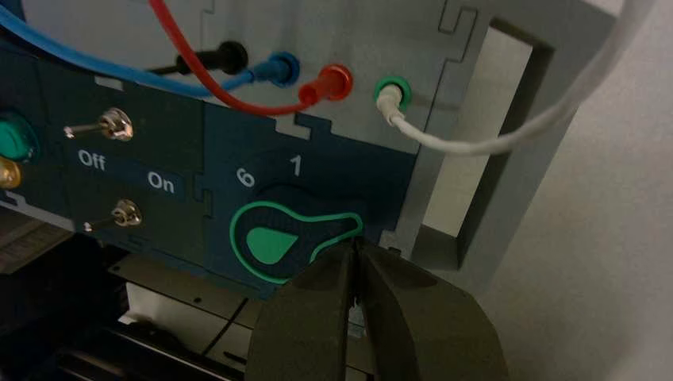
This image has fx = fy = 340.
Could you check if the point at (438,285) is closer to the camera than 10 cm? yes
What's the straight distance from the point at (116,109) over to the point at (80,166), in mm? About 51 mm apart.
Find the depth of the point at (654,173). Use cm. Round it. 19 cm from the camera.
